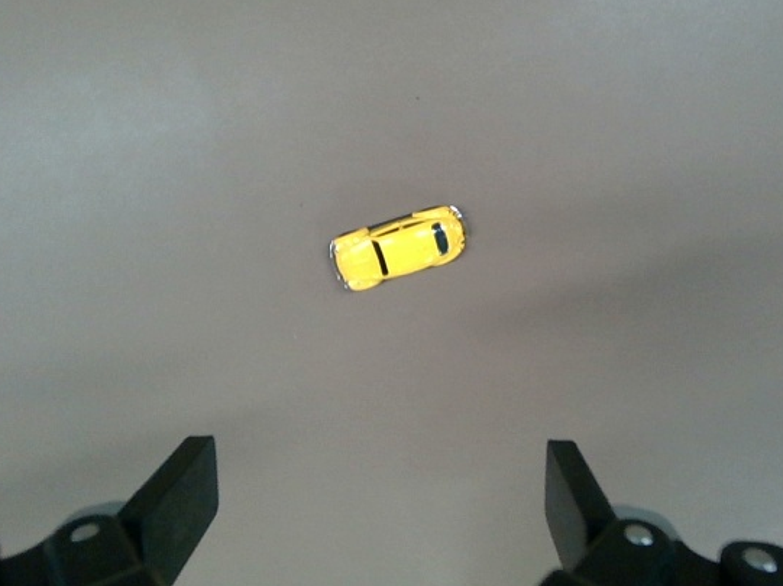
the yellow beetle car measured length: 108 millimetres.
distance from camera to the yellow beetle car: 443 millimetres.
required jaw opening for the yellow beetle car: 45 millimetres.
